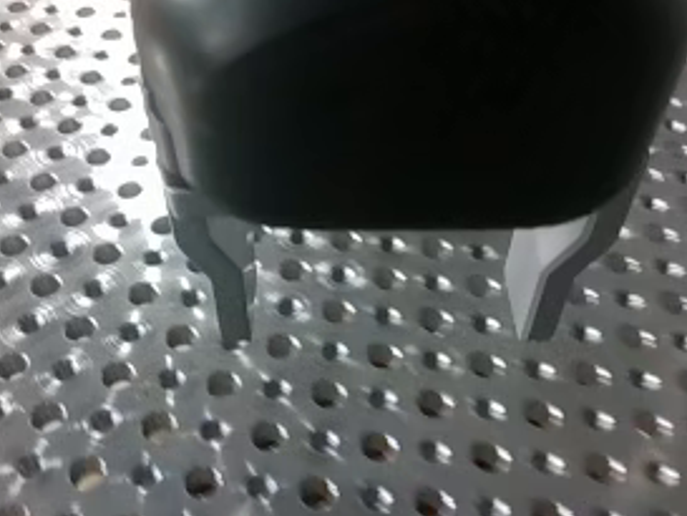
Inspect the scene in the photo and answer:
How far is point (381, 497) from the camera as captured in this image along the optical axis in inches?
7.26

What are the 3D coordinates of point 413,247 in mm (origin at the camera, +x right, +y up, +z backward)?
(22, 3, -237)

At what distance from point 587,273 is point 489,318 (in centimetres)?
3.7

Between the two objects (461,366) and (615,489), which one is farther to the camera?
(461,366)

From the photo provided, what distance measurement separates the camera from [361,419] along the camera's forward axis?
197 mm

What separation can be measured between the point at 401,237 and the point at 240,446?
0.085 metres

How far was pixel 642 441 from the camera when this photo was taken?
0.197 meters

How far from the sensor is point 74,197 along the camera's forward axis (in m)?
0.244

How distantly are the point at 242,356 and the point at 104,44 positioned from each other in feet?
0.514

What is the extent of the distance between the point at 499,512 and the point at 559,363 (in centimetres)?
4.8

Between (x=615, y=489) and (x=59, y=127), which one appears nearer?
(x=615, y=489)

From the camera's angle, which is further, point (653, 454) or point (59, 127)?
point (59, 127)

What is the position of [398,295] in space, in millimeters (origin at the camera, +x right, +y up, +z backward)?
(16, -11, -224)

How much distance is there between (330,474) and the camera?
18.7 centimetres

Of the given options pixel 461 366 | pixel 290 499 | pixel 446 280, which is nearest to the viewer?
pixel 290 499

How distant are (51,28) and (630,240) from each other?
0.752ft

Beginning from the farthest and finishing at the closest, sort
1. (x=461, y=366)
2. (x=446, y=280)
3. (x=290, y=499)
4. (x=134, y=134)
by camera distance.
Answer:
(x=134, y=134) → (x=446, y=280) → (x=461, y=366) → (x=290, y=499)

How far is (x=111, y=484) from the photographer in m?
0.182

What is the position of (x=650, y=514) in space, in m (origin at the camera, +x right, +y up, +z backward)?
(0.074, -0.062, -0.185)

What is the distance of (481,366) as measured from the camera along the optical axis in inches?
8.32

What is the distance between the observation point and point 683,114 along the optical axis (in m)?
0.287

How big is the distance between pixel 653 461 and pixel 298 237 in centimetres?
11.7

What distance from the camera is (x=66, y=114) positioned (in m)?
0.270
